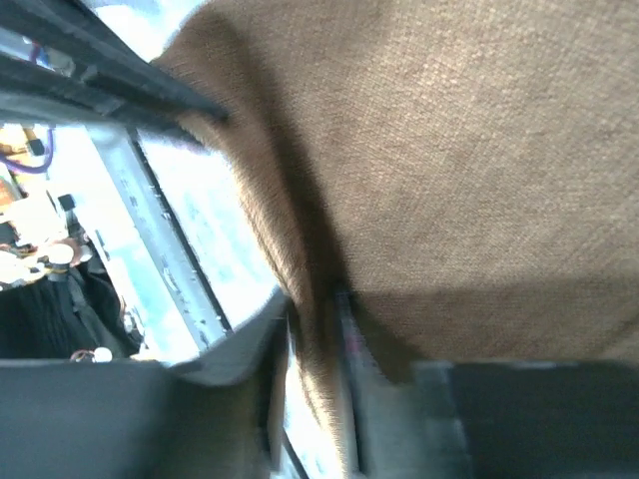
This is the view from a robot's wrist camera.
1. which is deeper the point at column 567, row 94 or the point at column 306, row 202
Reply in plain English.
Comparing the point at column 306, row 202 and the point at column 567, row 94, the more distant object is the point at column 306, row 202.
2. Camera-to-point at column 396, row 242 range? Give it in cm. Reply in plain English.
The distance between the camera and the point at column 396, row 242 comes out to 11.1 cm.
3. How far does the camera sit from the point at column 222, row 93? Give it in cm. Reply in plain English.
The range from the camera to the point at column 222, row 93 is 10.5 cm.
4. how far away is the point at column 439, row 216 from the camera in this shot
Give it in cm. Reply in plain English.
The estimated depth of the point at column 439, row 216 from the camera is 9.9 cm.
